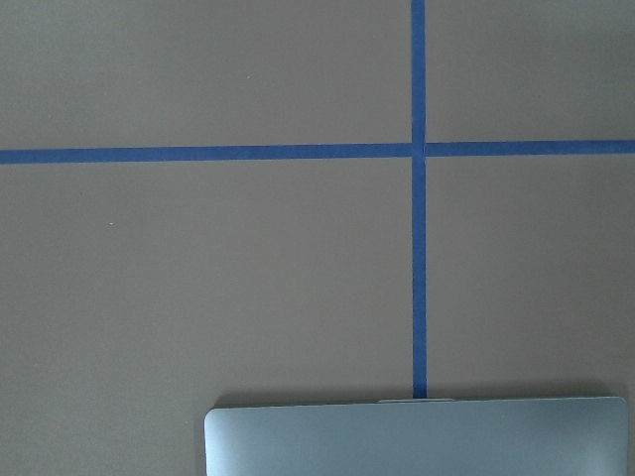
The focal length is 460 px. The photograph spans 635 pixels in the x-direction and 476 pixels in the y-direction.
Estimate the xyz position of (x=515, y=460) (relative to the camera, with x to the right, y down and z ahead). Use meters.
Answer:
(0.145, 0.162, 0.337)

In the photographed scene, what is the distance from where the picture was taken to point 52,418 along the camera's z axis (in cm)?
34.9

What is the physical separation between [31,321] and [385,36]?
33.4cm

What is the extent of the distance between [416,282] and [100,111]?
261 millimetres

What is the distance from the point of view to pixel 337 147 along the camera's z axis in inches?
13.09

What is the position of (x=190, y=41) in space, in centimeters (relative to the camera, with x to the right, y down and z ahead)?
(-9.0, -14.2, 32.8)

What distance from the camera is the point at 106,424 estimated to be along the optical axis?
0.349m

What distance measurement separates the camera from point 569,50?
326 millimetres

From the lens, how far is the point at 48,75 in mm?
331

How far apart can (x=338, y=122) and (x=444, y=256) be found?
0.124m

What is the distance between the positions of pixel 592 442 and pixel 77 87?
0.456 m

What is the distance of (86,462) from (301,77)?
0.331m

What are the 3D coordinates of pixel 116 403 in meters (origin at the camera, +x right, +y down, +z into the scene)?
(-0.152, 0.123, 0.347)

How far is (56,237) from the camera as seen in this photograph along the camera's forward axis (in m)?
0.339

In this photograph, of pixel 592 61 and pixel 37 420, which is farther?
pixel 37 420

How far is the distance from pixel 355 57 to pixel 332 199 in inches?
4.04

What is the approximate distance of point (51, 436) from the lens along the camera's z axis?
0.350m

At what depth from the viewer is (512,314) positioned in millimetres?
340

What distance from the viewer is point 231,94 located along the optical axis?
0.331 meters
